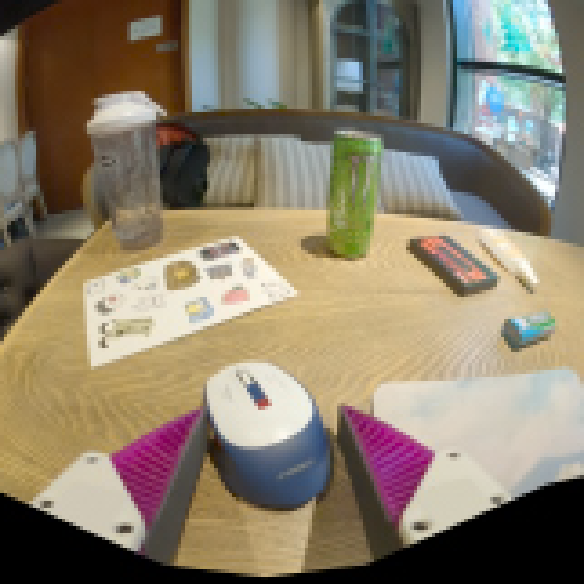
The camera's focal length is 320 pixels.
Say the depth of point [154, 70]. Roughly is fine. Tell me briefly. Roughly 215 centimetres from the viewpoint.
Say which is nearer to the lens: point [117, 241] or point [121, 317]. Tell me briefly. Point [121, 317] is closer to the camera.
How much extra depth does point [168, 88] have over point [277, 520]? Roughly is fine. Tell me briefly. My estimate is 213 centimetres.
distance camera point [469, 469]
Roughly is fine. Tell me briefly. Point [469, 469] sits about 8 centimetres away.
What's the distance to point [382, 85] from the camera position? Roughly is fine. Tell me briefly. I'd estimate 217 centimetres.
